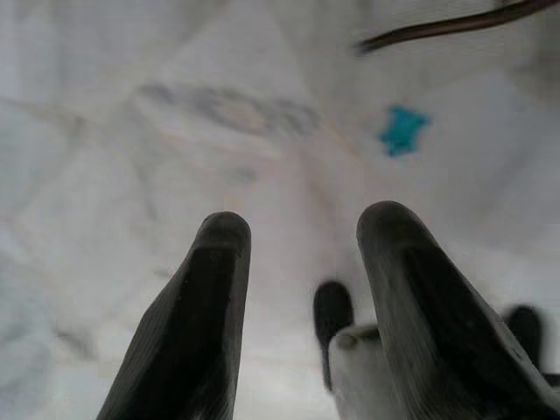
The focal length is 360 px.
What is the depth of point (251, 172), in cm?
66.2
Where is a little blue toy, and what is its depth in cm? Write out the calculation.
Pixel: (399, 137)
Edge pixels: (394, 156), (412, 110)
Span in the image = sqrt((412 - 394)^2 + (156 - 110)^2) = 49 px
True span ≈ 8.9 cm
Depth = focal length * true span / span in the image = 360 * 8.9 / 49 = 65.4 cm
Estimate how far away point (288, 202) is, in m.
0.65
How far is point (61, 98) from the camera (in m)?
0.79
